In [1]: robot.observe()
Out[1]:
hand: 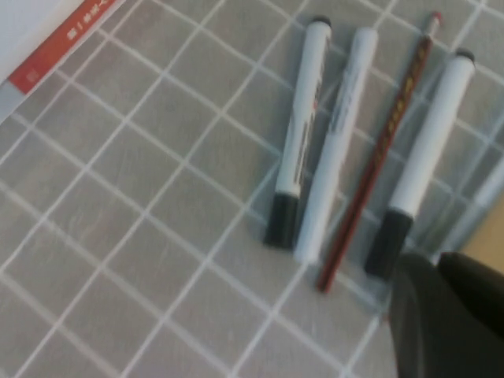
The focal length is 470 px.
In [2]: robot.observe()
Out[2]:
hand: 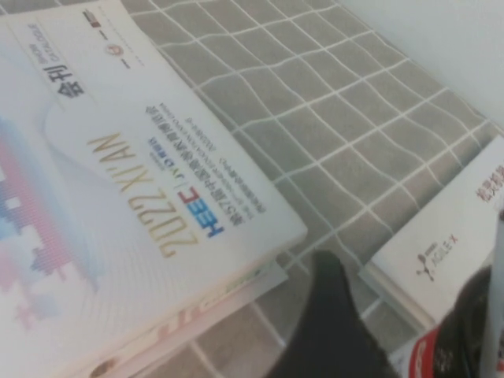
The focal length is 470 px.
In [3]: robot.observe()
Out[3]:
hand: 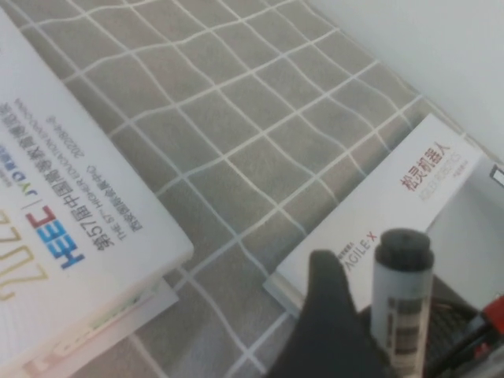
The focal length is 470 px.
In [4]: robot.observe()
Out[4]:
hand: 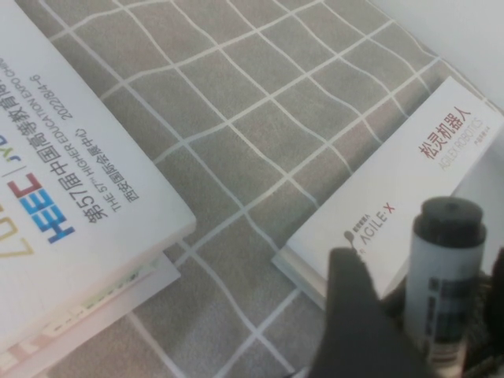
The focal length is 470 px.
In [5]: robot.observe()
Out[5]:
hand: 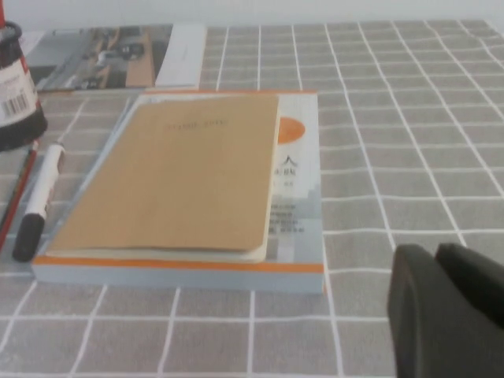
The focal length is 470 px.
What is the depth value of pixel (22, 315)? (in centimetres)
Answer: That's 29.2 cm.
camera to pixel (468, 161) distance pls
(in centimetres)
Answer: Looks like 40.6 cm.
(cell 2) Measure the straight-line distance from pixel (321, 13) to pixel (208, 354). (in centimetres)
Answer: About 37.2 cm, straight-line.
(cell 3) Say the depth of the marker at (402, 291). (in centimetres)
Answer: About 12.9 cm.
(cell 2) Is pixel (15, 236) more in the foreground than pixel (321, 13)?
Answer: Yep.
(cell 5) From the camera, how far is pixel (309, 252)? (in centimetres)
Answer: 30.2 cm or so.
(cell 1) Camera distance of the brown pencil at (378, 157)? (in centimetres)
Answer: Around 28.5 cm.
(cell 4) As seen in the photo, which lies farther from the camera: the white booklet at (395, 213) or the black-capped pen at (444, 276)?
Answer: Farther: the white booklet
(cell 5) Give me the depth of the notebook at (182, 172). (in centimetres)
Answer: Its depth is about 36.0 cm.
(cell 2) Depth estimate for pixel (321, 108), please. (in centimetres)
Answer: 37.5 cm from the camera.
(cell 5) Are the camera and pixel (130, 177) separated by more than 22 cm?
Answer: Yep.
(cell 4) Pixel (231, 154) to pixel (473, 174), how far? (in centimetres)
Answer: Roughly 17.0 cm.
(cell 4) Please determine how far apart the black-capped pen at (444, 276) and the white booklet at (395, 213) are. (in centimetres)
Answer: Roughly 15.9 cm in a straight line.
